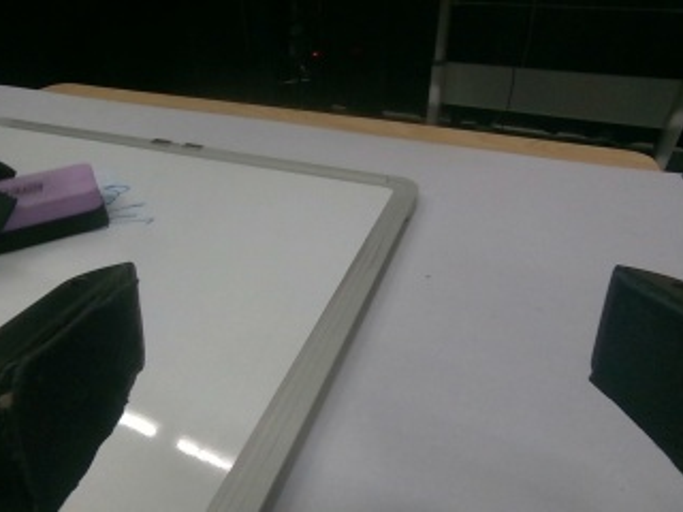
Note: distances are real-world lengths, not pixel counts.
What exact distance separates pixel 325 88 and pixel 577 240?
75.61 inches

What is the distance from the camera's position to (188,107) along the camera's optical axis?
0.572m

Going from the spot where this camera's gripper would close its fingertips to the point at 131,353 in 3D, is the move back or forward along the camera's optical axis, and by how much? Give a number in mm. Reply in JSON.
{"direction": "back", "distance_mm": 32}

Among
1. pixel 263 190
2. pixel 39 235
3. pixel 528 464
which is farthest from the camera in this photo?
pixel 263 190

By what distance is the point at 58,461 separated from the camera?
0.061 m

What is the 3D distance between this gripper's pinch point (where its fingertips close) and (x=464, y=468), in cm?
10.9

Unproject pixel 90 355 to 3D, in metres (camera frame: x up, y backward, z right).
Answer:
(-0.015, -0.068, -0.038)

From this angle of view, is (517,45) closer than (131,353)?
No

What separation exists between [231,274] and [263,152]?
0.187 m

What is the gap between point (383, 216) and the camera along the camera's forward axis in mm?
309

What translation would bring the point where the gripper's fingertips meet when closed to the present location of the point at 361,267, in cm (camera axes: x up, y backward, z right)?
(0.2, -15.2, 0.8)

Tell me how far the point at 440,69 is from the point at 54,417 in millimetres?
1753

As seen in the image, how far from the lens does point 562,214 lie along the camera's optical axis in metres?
0.333

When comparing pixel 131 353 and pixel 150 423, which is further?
pixel 150 423

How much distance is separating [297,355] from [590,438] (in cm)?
12.6

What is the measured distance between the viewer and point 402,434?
0.192 meters

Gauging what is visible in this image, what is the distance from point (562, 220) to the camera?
0.326 metres

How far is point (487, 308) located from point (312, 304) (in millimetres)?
94

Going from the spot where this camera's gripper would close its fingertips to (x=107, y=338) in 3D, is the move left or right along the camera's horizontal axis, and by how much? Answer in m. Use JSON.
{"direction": "left", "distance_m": 0.041}

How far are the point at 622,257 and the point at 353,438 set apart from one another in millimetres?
211

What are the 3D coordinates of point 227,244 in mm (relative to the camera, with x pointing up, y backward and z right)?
(7, -287, -72)

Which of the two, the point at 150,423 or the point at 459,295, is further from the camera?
the point at 459,295

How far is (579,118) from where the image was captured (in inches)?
65.90

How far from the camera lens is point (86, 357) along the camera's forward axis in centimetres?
6.7

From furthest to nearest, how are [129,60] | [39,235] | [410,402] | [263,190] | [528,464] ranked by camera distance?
[129,60]
[263,190]
[39,235]
[410,402]
[528,464]

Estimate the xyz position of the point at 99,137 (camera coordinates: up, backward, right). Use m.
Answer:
(0.110, -0.419, -0.226)

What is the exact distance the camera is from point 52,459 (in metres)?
0.060
